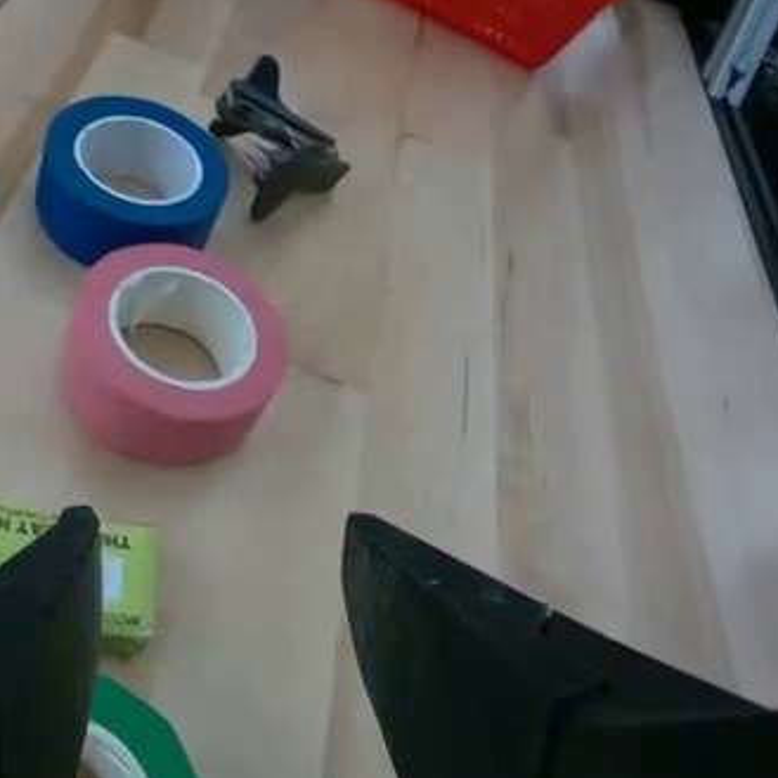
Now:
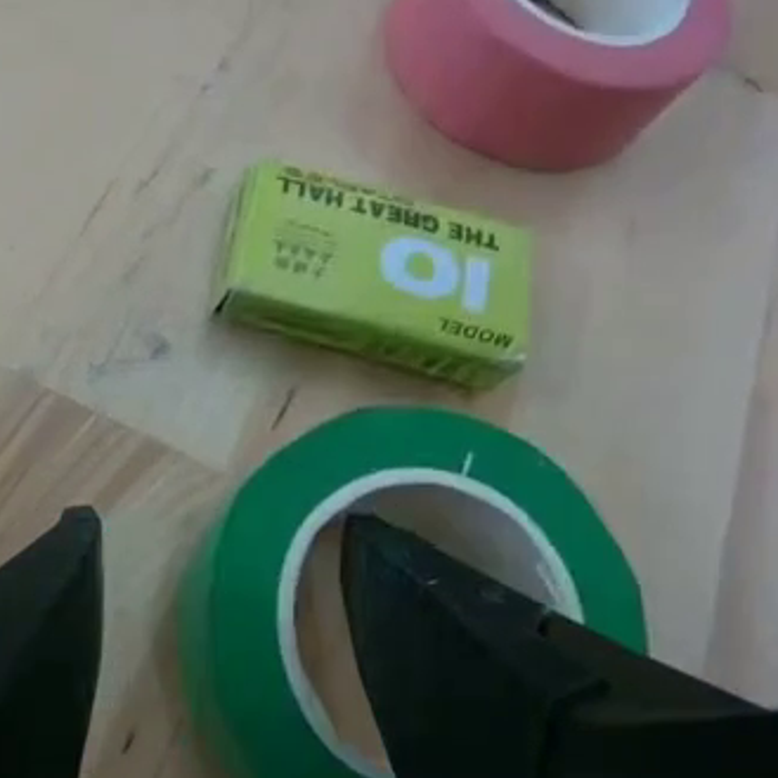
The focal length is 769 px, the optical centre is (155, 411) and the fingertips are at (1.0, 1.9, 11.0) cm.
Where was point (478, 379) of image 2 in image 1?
[126, 648]
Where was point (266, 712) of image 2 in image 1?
out of view
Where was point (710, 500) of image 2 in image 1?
[311, 719]
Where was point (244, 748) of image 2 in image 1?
out of view
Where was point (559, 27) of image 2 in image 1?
[162, 379]
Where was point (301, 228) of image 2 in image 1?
out of view
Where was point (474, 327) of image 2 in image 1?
[111, 614]
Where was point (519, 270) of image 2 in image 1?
[146, 562]
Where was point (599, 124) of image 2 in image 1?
[206, 440]
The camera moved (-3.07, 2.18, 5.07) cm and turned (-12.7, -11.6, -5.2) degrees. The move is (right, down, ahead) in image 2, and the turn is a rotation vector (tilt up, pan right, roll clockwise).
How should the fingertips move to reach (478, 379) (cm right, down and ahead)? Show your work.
Match in image 1: (126, 648)
Lens distortion: small
With the camera's turn undone = (126, 648) rotated by (12.7, 11.6, 5.2) degrees = (268, 475)
Parallax in x = 268 - 478 = -210 px
Pixels from centre = 268 - 155 = 113 px
Depth = (focal length * move right - pixels from centre * move ahead) / parallax = (769 * (-3.07) - 113 * 5.07) / (-210) = (-2360.83 - 572.91) / (-210) = -2933.74 / (-210) = 14.0 cm
Right of the camera = (x - centre x) * depth / focal length = (478 - 155) * 14.0 / 769 = 5.9 cm
Down from the camera = (y - centre y) * depth / focal length = (379 - 411) * 14.0 / 769 = -0.6 cm
Offset = (right, down, depth) - fingertips = (5.9, -0.6, 14.0) - (1.0, 1.9, 11.0) = (4.9, -2.5, 3.0) cm
If I closed now, would that point be between the fingertips? no
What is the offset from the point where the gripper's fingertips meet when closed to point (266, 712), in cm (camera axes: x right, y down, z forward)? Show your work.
Match in image 1: out of view, so can't triangulate
Depth ≈ 10.0 cm
Right of the camera = (x - centre x) * depth / focal length = (266 - 155) * 10.0 / 769 = 1.4 cm
Down from the camera = (y - centre y) * depth / focal length = (712 - 411) * 10.0 / 769 = 3.9 cm
Offset = (right, down, depth) - fingertips = (1.4, 3.9, 10.0) - (1.0, 1.9, 11.0) = (0.4, 2.0, -1.0) cm
If I closed now, would that point be between the fingertips? maybe
